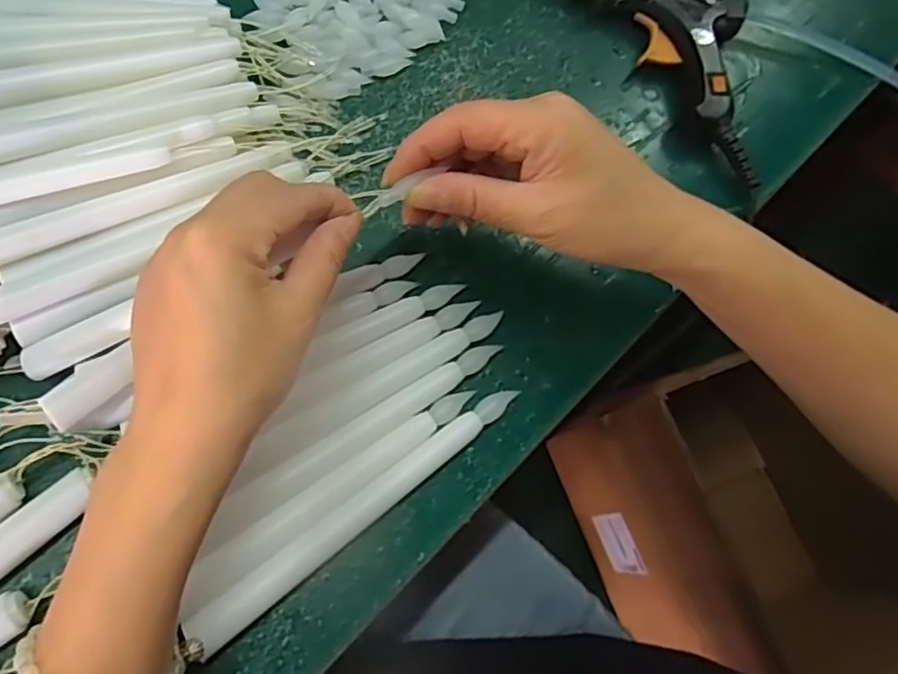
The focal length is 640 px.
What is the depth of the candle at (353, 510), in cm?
28.1
